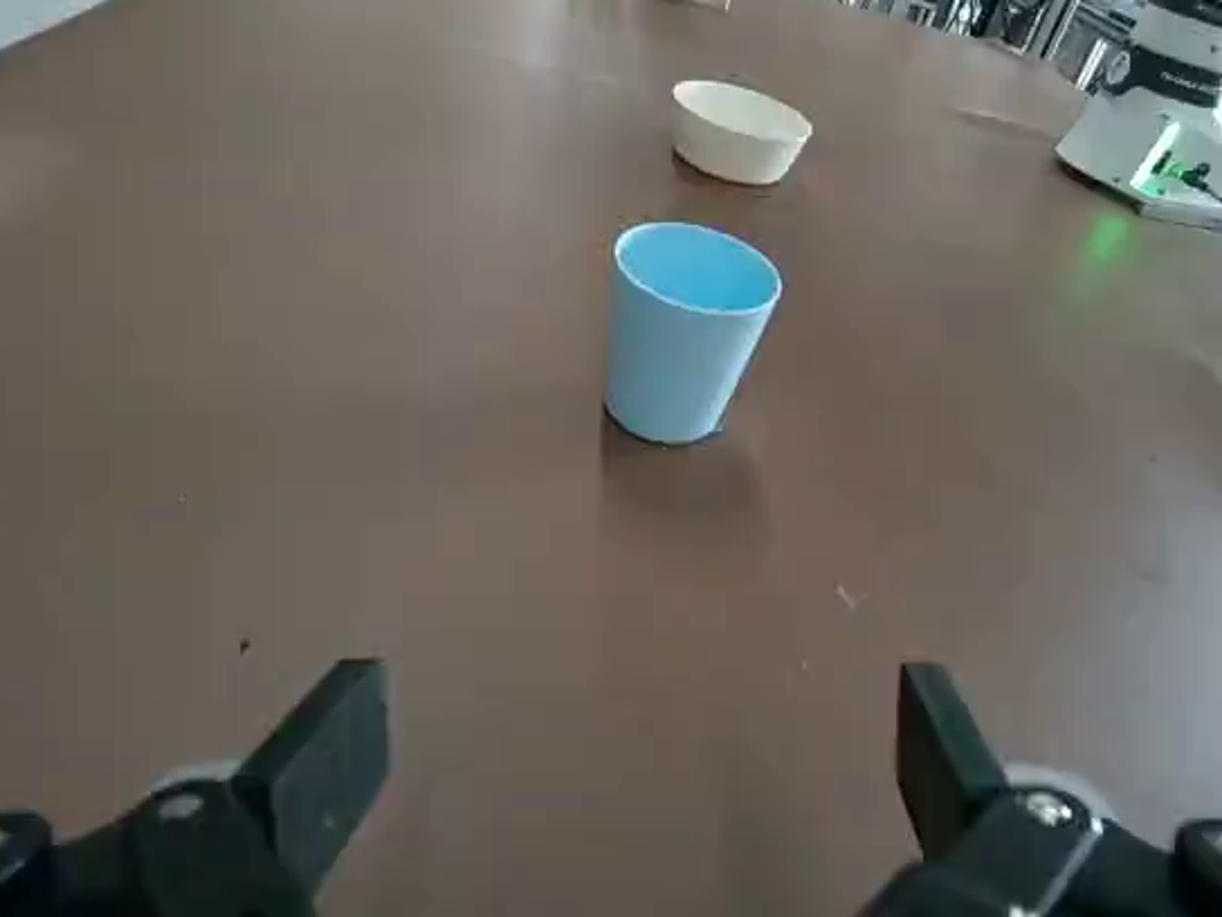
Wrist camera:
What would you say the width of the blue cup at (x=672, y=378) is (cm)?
6.4
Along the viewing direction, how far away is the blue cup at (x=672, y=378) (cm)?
38.6
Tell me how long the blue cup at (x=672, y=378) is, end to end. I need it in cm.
10.3
